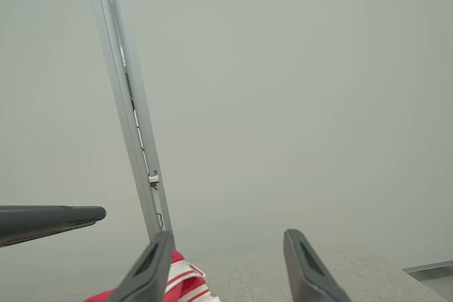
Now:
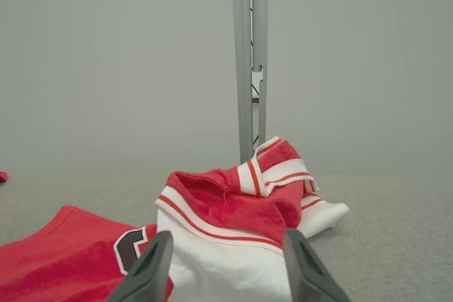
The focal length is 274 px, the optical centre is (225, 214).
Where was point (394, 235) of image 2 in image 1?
out of view
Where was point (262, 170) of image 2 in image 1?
hidden
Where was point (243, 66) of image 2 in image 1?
[140, 171]
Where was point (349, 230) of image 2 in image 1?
out of view
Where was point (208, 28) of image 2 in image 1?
[103, 145]
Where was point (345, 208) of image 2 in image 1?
[217, 301]
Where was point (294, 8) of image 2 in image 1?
[173, 125]
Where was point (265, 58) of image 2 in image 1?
[157, 162]
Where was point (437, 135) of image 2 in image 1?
[306, 203]
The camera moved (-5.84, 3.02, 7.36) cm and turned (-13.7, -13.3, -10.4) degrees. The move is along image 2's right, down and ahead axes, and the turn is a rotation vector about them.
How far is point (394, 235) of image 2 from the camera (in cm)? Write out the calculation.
Same point in image 1: out of view, so can't triangulate
Estimated depth ≈ 27.6 cm
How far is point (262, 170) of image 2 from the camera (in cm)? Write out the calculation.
Same point in image 1: hidden, so can't triangulate
Estimated depth ≈ 24.2 cm
